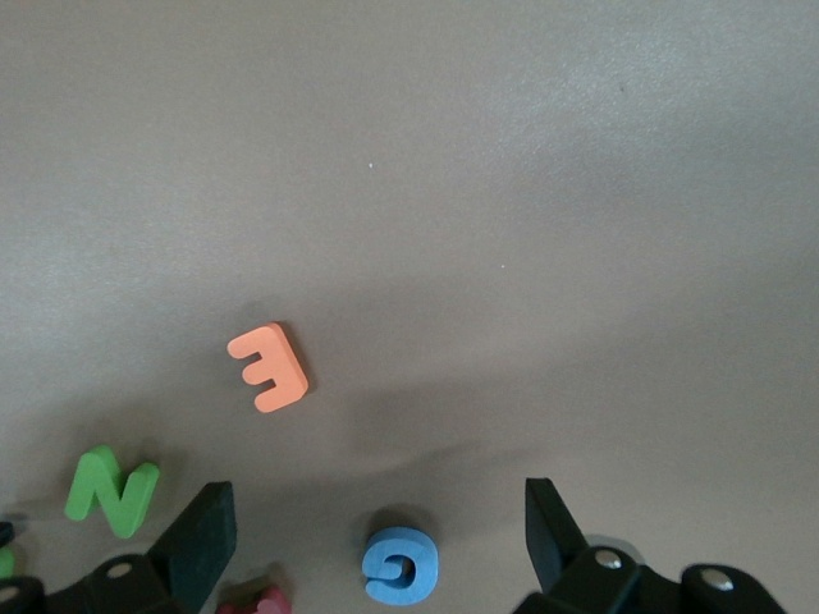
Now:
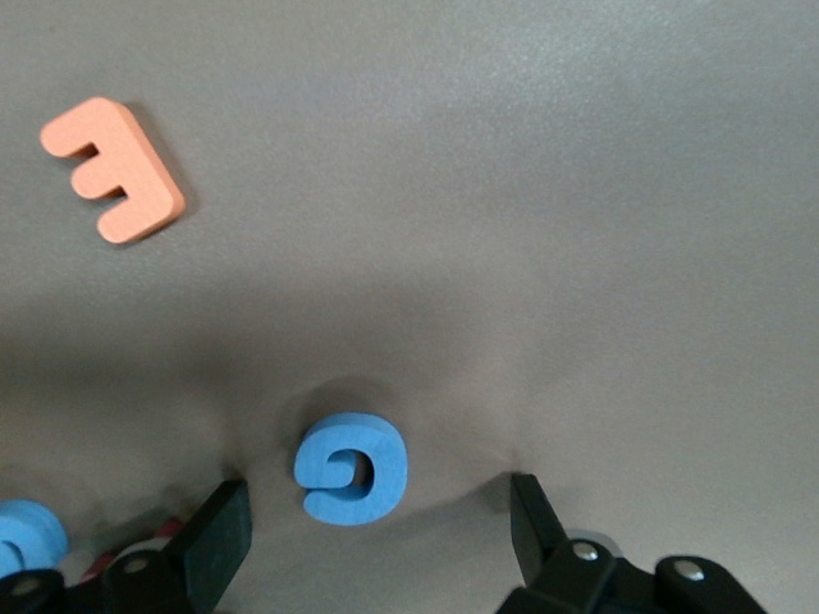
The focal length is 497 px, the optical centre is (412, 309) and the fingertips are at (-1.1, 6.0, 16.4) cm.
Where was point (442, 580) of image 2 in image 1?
out of view
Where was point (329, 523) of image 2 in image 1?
[381, 602]
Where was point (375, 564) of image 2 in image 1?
out of view
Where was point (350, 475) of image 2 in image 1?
[399, 572]
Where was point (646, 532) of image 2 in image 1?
out of view
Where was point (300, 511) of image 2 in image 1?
[360, 588]
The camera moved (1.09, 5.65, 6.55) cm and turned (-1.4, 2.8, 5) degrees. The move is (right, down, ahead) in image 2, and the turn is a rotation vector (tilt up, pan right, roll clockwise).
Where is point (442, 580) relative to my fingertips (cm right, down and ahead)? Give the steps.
Match in image 1: out of view, so can't triangulate
Depth ≈ 15.2 cm
Right of the camera = (x - centre x) · depth / focal length = (442 - 412) · 15.2 / 497 = 0.9 cm
Down from the camera = (y - centre y) · depth / focal length = (580 - 309) · 15.2 / 497 = 8.3 cm
From the fingertips = (right, down, depth) - fingertips = (0.9, 8.3, 15.2) - (-1.1, 6.0, 16.4) = (2.0, 2.3, -1.2) cm
Is that point where the fingertips would close? no
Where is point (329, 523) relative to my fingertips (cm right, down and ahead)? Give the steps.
Match in image 1: (381, 602)
Lens distortion: small
With the camera's turn undone = (381, 602) rotated by (1.4, -2.8, -5) degrees = (382, 589)
Shift in y = 589 - 523 = 66 px
Pixels from centre = 589 - 309 = 280 px
Depth = (focal length · move down - pixels from centre · move ahead) / shift = (497 · 5.65 - 280 · 6.55) / 66 = (2808.05 - 1834) / 66 = 974.05 / 66 = 14.8 cm
Right of the camera = (x - centre x) · depth / focal length = (329 - 412) · 14.8 / 497 = -2.5 cm
Down from the camera = (y - centre y) · depth / focal length = (523 - 309) · 14.8 / 497 = 6.4 cm
From the fingertips = (right, down, depth) - fingertips = (-2.5, 6.4, 14.8) - (-1.1, 6.0, 16.4) = (-1.4, 0.4, -1.6) cm
Is that point where the fingertips would close? yes
